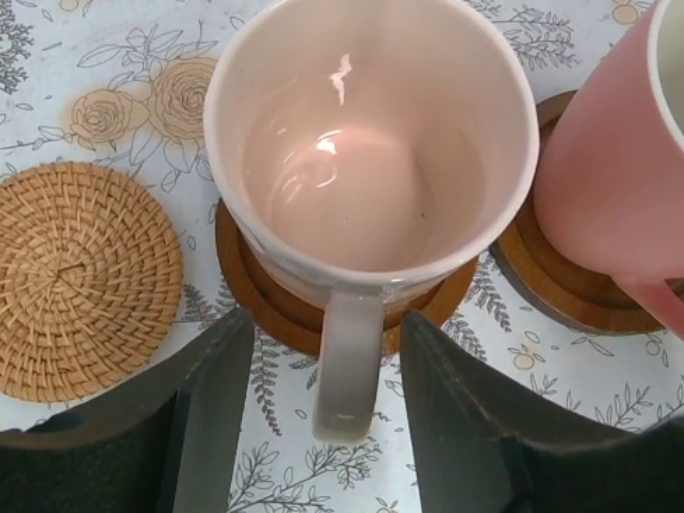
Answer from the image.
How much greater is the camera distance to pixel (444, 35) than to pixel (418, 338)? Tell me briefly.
Measured from the camera, pixel (444, 35) sits behind pixel (418, 338) by 3.2 cm.

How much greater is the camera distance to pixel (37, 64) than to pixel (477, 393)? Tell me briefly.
Measured from the camera, pixel (37, 64) sits behind pixel (477, 393) by 15.4 cm.

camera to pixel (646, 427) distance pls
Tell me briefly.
Pixel (646, 427) is at a depth of 22.1 cm.

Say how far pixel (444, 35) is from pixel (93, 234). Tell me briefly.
Pixel (444, 35) and pixel (93, 234) sit about 15.6 cm from each other.

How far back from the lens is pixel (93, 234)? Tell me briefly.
In this image, the depth of pixel (93, 234) is roughly 22.1 cm.

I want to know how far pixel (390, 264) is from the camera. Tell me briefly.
In camera coordinates, pixel (390, 264) has a depth of 21.7 cm.

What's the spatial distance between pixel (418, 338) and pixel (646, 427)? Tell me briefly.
The Euclidean distance from pixel (418, 338) to pixel (646, 427) measures 15.3 cm.

